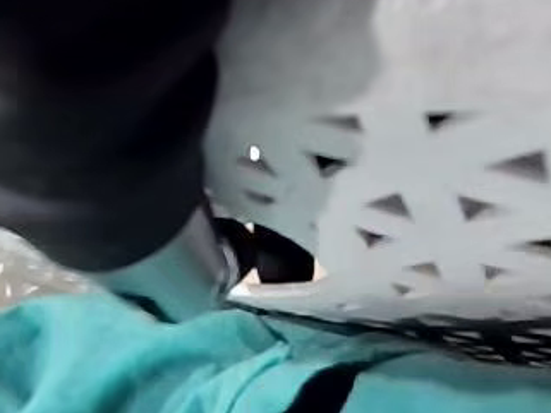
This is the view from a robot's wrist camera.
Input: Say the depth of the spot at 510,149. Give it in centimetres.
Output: 6.0 centimetres
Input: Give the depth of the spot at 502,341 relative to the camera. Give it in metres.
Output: 0.103 metres
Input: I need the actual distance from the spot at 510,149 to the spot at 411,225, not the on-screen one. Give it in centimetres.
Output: 2.0 centimetres
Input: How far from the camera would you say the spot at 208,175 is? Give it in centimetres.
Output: 8.4 centimetres
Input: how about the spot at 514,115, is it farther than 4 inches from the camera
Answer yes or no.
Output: no
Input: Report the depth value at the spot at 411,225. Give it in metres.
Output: 0.077 metres
